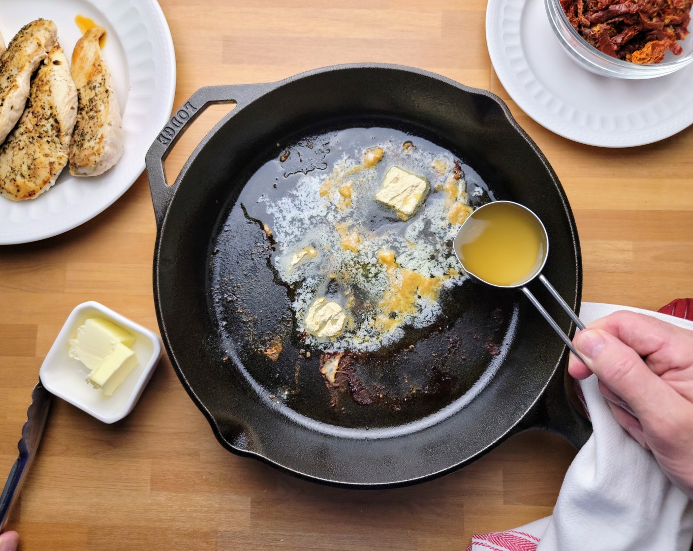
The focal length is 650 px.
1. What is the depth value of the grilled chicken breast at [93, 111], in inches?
19.0in
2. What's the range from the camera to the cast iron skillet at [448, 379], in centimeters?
48.6cm
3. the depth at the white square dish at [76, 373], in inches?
18.6in
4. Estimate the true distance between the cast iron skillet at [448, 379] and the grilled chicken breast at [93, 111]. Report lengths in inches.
13.0in
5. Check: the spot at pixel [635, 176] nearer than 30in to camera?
yep
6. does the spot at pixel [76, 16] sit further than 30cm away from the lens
yep
